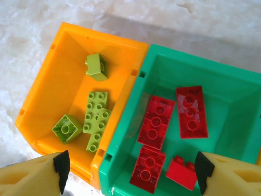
how far to the green bin at (171, 69) from gripper tips in each direction
Answer in a sentence. Answer: That's 47 mm to the right, 23 mm up and 113 mm forward.
Q: how far are the fingertips from the orange bin at (44, 93)? Answer in a sentence. Answer: It's 165 mm.
